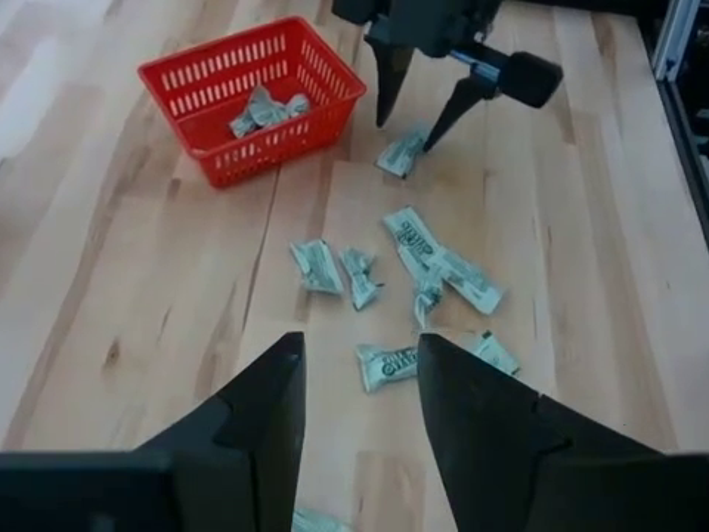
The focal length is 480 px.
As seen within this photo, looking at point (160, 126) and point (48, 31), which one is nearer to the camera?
point (160, 126)

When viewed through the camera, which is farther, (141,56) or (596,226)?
(141,56)

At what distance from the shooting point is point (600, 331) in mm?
362

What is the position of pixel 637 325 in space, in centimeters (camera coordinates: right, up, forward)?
(20.9, -4.5, 36.8)

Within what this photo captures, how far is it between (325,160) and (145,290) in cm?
18.4

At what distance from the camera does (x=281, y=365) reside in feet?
0.281

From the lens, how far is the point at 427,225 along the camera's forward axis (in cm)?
39.2

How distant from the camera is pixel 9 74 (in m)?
0.424

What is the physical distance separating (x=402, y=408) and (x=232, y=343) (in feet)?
0.401

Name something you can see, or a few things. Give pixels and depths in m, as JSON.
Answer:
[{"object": "basket", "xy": [254, 93], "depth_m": 0.422}, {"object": "packet", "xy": [401, 155], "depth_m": 0.423}]

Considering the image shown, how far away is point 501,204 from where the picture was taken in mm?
411

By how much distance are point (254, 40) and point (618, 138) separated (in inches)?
13.66

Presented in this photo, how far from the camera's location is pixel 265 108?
416mm

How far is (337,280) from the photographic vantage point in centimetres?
35.2

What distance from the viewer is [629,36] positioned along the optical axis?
0.549 meters

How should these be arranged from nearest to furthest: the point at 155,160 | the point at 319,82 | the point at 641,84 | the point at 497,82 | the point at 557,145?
1. the point at 497,82
2. the point at 155,160
3. the point at 319,82
4. the point at 557,145
5. the point at 641,84

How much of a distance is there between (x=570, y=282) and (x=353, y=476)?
221mm

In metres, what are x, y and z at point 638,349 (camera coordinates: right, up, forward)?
(0.205, -0.061, 0.359)
